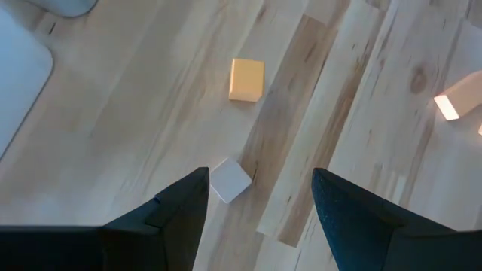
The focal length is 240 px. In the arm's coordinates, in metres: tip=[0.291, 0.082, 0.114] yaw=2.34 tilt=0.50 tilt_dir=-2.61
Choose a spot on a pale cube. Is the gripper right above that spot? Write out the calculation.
Pale cube: pixel (229, 181)
Spot straight below the gripper: (241, 175)
Error right in the picture ≈ -0.010 m
Error up in the picture ≈ -0.004 m
Picture right, in the arm's axes = (cos(yaw), sin(yaw)) = (cos(2.34), sin(2.34)) = (-0.696, 0.718)
Picture up, in the arm's axes = (-sin(yaw), cos(yaw)) = (-0.718, -0.696)
Move = error right × picture right + error up × picture up = -0.010 × (-0.696, 0.718) + (-0.004) × (-0.718, -0.696) = (0.010, -0.004) m
New position = tip + move = (0.291, 0.082) + (0.010, -0.004) = (0.301, 0.078) m
Distance to move = √(0.010² + (-0.004)²) = 0.011 m
Lined up (within 0.02 m)? 0.011 < 0.02, so yes
